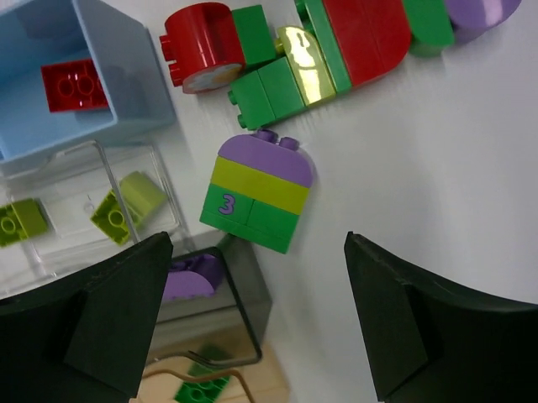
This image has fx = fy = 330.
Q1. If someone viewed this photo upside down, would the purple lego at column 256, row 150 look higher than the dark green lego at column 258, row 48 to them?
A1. Yes.

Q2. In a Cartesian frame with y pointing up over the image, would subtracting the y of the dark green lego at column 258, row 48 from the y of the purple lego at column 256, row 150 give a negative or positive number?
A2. Negative.

